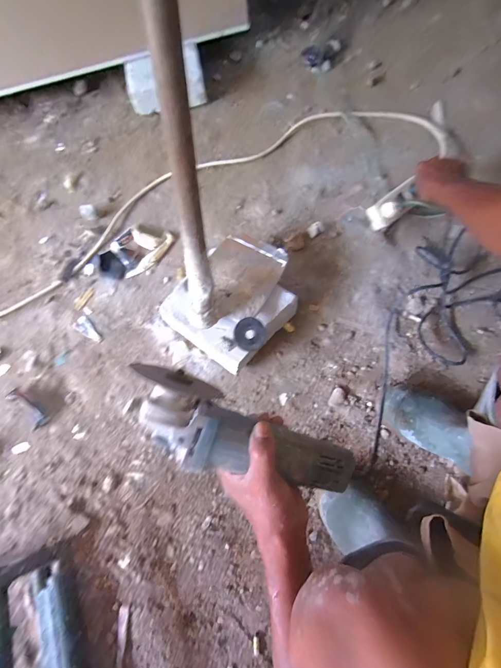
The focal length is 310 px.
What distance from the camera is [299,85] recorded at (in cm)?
84.9

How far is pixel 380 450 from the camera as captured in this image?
59.8cm

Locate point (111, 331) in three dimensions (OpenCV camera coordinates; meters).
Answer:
(-0.317, -0.005, 0.708)

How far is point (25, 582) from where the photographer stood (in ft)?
1.870

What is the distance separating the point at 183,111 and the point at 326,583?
44.0cm

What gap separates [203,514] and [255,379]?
0.278m

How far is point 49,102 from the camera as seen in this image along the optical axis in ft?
2.901

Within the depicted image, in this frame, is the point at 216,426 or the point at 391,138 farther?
the point at 391,138

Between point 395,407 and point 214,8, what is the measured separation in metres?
1.223

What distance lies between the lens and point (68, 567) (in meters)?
0.566

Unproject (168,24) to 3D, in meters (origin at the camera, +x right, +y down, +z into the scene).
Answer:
(-0.070, -0.266, 0.266)

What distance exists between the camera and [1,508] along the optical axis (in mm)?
616

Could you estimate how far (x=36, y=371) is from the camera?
0.677 metres

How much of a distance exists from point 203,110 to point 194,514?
1.003 m

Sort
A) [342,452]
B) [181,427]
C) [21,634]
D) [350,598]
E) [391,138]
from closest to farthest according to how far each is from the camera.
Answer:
[350,598] → [181,427] → [342,452] → [21,634] → [391,138]

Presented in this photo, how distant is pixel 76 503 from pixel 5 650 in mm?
205

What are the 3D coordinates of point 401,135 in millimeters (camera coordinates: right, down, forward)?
(382, -503, 784)

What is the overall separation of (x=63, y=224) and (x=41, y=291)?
18.8 cm

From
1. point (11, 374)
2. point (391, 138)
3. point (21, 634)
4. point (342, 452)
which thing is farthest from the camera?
point (391, 138)

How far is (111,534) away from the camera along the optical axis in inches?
23.43

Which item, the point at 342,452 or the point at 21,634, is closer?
the point at 342,452

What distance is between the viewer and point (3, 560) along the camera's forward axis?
0.591m
